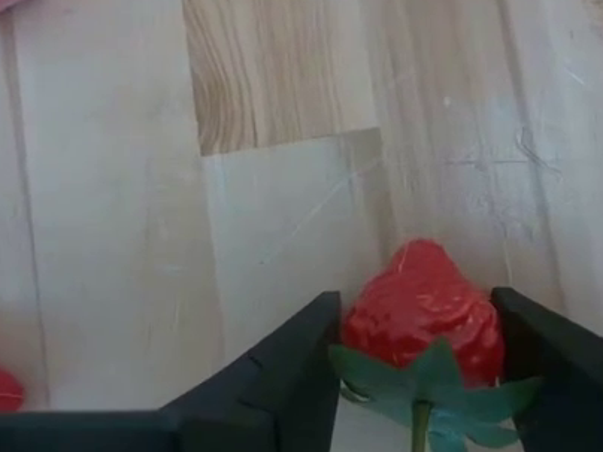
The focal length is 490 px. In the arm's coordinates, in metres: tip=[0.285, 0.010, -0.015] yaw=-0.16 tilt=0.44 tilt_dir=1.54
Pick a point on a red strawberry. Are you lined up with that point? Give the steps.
Red strawberry: at (423, 316)
Where the gripper would land: (416, 307)
Error right in the picture: about 0.000 m
Error up in the picture: about 0.000 m
Picture right, in the arm's axes = (cos(yaw), sin(yaw)) = (cos(-0.16), sin(-0.16)) = (0.987, -0.159)
Picture up, in the arm's axes = (-sin(yaw), cos(yaw)) = (0.159, 0.987)
Move = error right * picture right + error up * picture up = 0.000 * (0.987, -0.159) + 0.000 * (0.159, 0.987) = (0.000, 0.000) m
New position = tip + move = (0.285, 0.010) + (0.000, 0.000) = (0.285, 0.010) m
Distance to move = sqrt(0.000^2 + 0.000^2) = 0.000 m
Lined up (within 0.02 m)? 0.000 < 0.02, so yes
